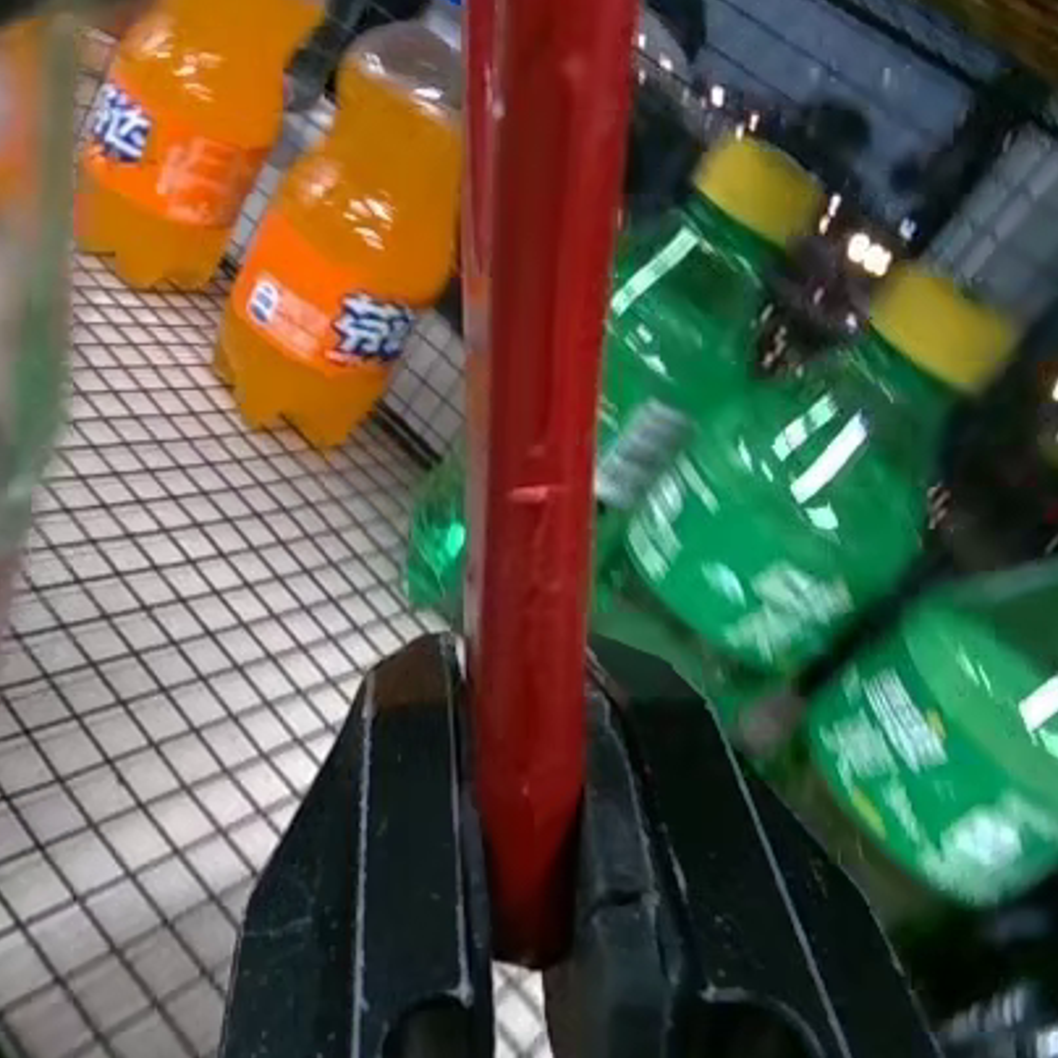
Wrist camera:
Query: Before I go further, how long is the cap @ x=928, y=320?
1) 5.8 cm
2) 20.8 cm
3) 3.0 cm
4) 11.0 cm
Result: 3)
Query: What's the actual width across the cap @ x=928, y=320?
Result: 1.8 cm.
